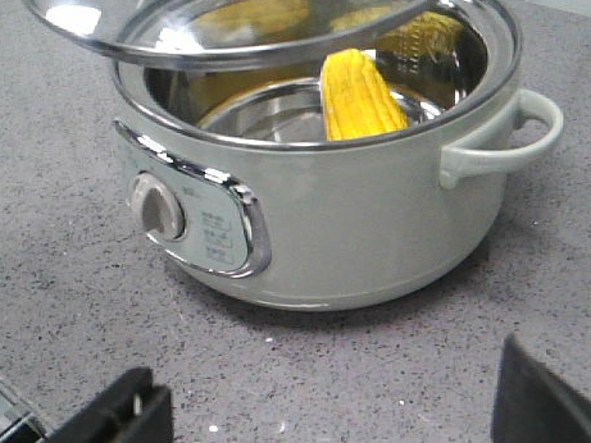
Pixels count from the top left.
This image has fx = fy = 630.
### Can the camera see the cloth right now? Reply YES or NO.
NO.

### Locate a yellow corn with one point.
x=359, y=96

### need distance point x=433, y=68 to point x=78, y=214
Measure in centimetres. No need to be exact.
28

